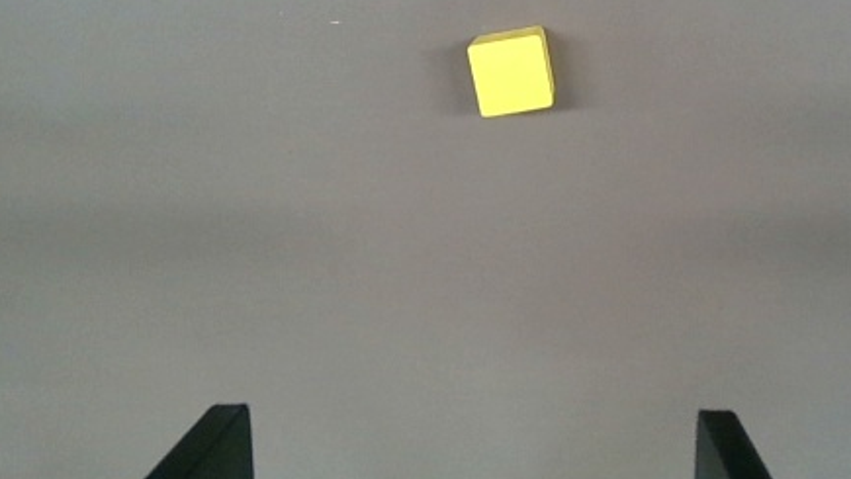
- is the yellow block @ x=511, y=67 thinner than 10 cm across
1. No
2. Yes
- 2.
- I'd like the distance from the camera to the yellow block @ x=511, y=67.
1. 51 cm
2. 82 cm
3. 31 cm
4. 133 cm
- 1.
